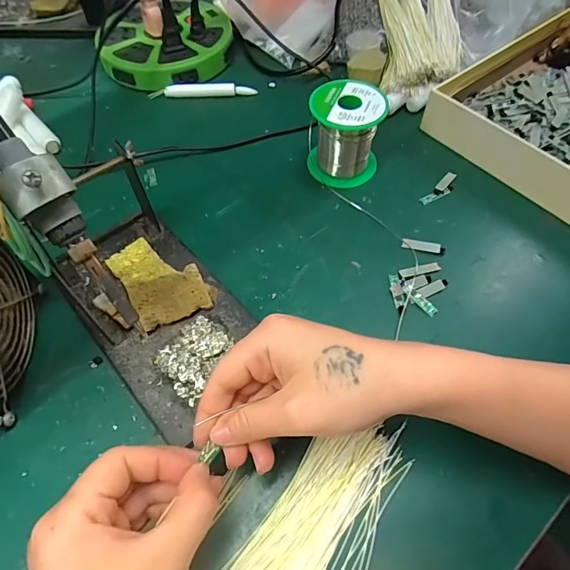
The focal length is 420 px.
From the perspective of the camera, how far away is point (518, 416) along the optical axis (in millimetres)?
228

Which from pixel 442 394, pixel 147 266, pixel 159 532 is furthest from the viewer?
pixel 147 266

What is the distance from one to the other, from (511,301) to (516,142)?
5.66 inches

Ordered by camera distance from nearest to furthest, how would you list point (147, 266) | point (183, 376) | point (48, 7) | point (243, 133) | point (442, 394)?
point (442, 394), point (183, 376), point (147, 266), point (243, 133), point (48, 7)

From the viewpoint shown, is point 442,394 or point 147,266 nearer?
point 442,394

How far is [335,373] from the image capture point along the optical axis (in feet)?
0.699

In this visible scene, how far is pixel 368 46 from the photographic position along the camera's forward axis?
0.446 metres

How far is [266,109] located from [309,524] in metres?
0.399

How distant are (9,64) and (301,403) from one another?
0.554m

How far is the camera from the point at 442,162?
422 millimetres

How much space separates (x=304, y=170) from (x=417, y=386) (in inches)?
10.47

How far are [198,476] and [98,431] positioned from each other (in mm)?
107

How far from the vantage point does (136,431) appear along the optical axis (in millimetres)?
289

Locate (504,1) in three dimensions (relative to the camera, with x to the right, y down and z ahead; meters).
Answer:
(0.235, -0.304, 0.455)

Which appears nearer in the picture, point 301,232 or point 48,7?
point 301,232

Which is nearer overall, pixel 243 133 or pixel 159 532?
pixel 159 532

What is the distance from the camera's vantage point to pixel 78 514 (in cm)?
18.8

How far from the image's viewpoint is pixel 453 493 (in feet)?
0.870

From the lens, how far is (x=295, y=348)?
219mm

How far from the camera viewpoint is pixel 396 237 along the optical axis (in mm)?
370

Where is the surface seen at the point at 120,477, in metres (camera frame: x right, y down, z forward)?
(-0.080, 0.094, 0.207)

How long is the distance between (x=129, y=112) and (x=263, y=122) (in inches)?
5.73

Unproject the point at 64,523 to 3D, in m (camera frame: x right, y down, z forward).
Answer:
(-0.096, 0.104, 0.184)
